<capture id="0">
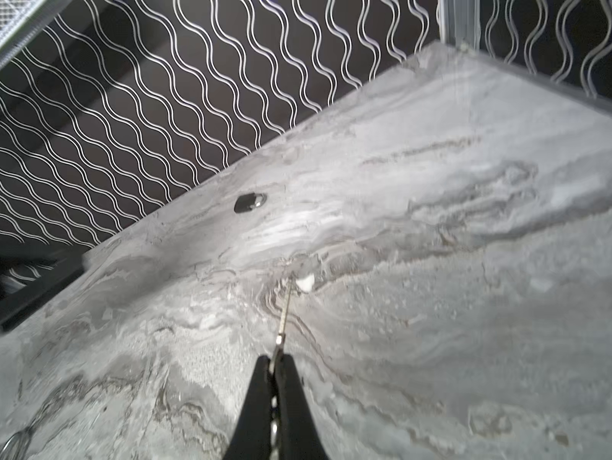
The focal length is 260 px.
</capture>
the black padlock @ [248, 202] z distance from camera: 40.3 centimetres
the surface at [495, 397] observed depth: 17.6 centimetres
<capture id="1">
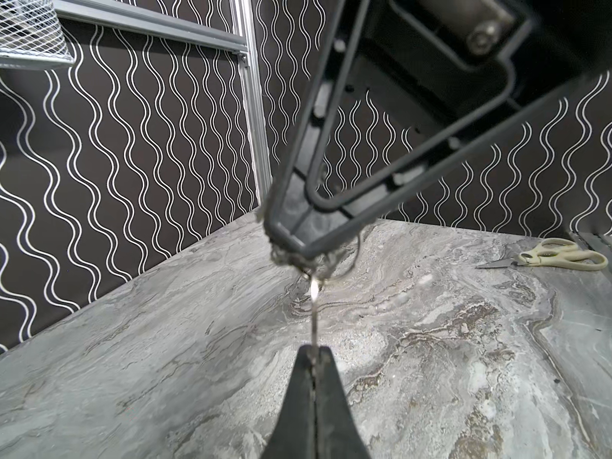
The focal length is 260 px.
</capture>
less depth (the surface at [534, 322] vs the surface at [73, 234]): the surface at [534, 322]
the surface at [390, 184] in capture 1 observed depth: 6.5 centimetres
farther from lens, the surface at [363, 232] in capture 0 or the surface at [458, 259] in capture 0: the surface at [363, 232] in capture 0
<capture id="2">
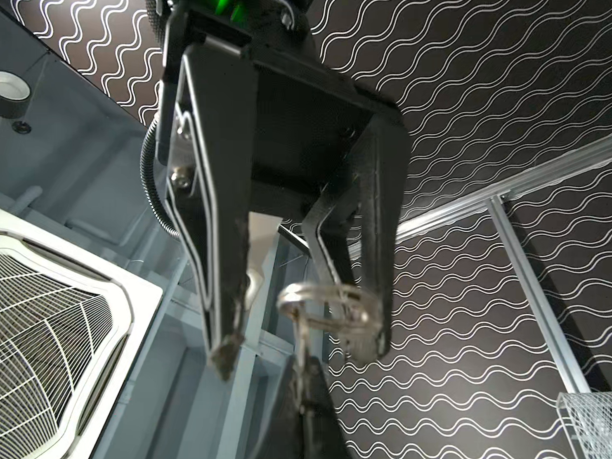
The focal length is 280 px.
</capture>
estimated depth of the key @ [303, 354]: 9.1 centimetres
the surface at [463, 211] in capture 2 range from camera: 75.1 centimetres
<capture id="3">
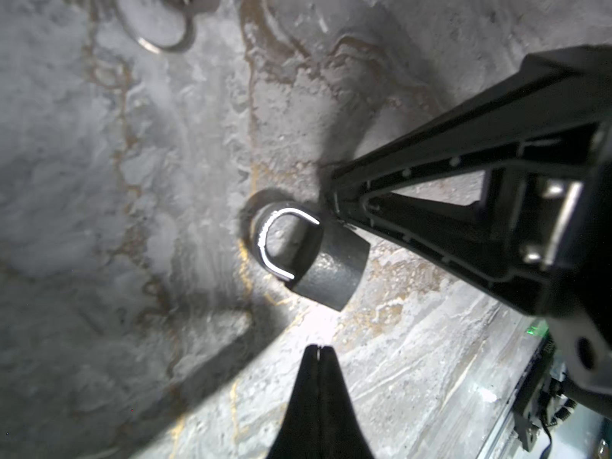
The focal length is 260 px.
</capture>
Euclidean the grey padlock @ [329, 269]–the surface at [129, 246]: 6.6 centimetres
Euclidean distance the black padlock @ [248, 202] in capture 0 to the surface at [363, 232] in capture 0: 20.0 centimetres
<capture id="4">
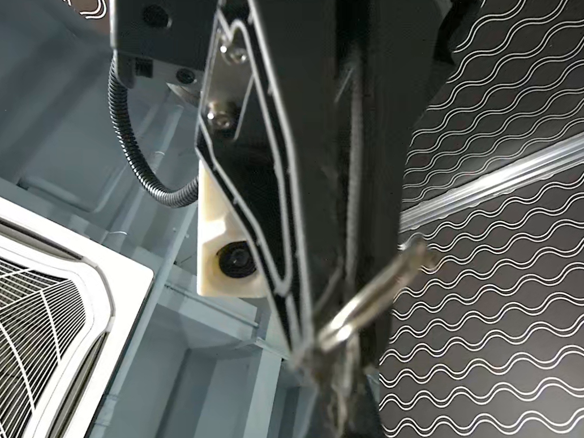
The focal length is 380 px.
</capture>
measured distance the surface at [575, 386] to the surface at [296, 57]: 68.8 centimetres
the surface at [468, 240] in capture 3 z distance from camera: 9.3 centimetres
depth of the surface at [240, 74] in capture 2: 8.1 centimetres
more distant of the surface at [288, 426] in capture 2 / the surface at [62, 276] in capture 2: the surface at [62, 276] in capture 2
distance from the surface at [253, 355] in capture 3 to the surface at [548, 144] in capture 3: 11.5 centimetres
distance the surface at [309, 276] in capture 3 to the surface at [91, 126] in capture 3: 7.8 centimetres
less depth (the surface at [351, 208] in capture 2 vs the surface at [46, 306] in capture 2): the surface at [351, 208] in capture 2
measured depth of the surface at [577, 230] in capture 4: 61.2 centimetres
